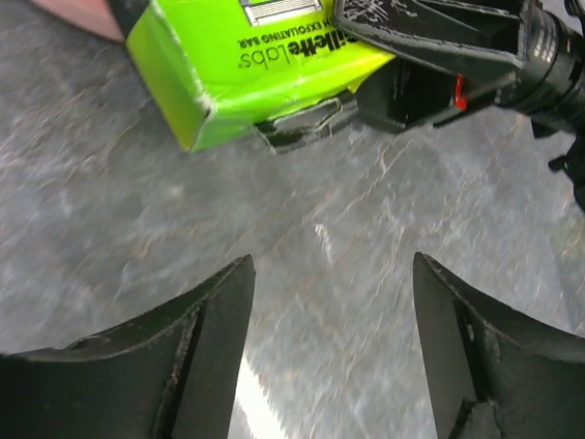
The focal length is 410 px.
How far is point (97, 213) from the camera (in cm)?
18.6
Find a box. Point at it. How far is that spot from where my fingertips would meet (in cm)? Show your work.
Where the fingertips would meet: pixel (332, 265), depth ≈ 14.9 cm
Box: pixel (238, 52), depth ≈ 15.1 cm
Ahead = object depth − fingertip depth = 15.1 − 14.9 = 0.2 cm
Right of the fingertips ≈ -3.5 cm
Down from the fingertips ≈ -7.9 cm
Total distance = √(ahead² + right² + down²) = √(0.2² + (-3.5)² + (-7.9)²) = 8.6 cm
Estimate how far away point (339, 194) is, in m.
0.263
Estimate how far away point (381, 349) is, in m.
0.259
